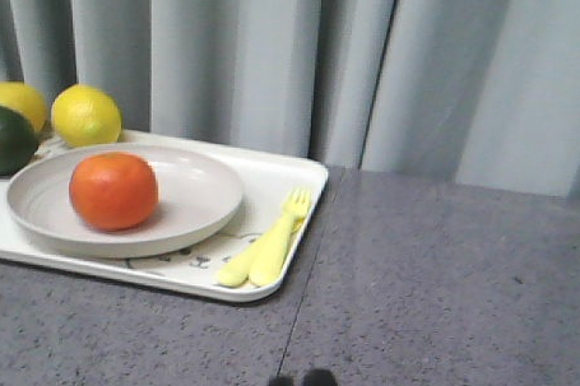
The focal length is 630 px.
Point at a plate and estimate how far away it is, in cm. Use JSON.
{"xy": [200, 187], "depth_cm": 61.8}
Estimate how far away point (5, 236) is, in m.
0.513
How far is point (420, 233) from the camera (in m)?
0.580
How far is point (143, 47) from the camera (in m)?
0.715
